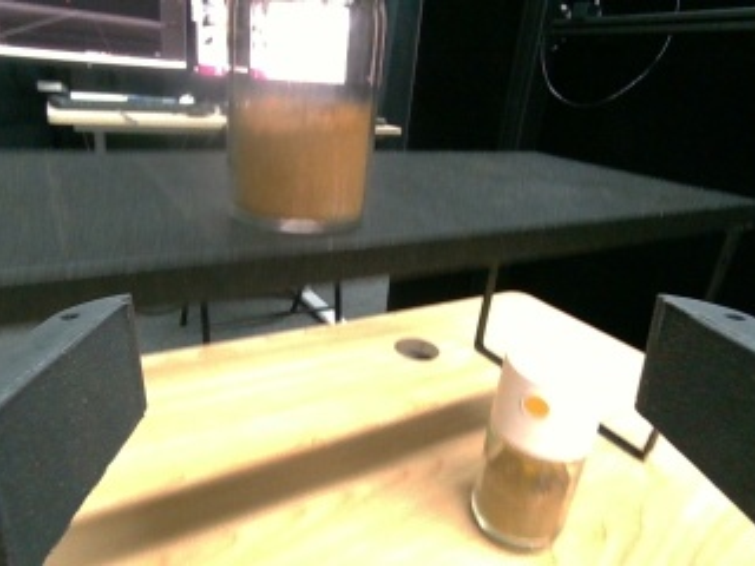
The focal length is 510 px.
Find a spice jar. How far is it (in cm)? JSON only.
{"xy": [305, 41], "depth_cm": 18.0}
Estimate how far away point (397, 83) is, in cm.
221.5
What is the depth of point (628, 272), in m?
1.150
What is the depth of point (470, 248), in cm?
21.8
